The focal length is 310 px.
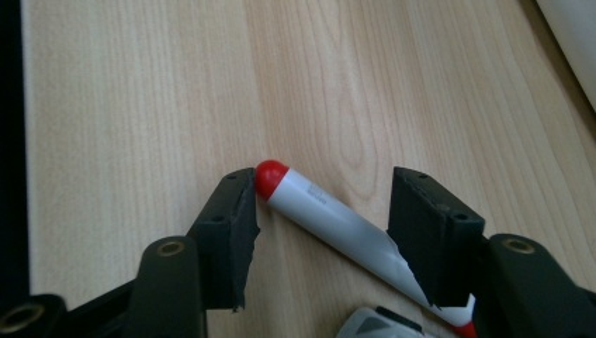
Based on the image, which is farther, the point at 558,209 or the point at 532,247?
the point at 558,209

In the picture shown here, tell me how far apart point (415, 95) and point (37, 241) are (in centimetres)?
15.4

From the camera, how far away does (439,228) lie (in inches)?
2.68

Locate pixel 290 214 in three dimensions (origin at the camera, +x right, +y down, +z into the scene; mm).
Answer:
(-2, 16, 108)

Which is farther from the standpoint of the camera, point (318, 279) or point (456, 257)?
point (318, 279)

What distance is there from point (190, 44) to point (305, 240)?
90mm

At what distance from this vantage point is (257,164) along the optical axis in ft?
0.39

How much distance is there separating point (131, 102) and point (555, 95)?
195mm

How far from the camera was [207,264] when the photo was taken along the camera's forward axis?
66 mm

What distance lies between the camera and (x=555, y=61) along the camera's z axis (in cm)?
15.5

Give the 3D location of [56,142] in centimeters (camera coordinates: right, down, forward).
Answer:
(-8.4, -1.0, 10.6)

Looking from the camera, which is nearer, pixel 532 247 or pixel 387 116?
pixel 532 247

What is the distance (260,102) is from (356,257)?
0.07m

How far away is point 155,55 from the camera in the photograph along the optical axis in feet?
0.39

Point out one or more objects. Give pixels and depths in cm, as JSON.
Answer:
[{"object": "red pen", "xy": [331, 214], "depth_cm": 10.6}]

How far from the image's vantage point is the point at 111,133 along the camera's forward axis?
0.362 feet

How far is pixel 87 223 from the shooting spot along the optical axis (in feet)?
0.34

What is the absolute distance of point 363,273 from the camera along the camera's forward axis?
0.12 meters
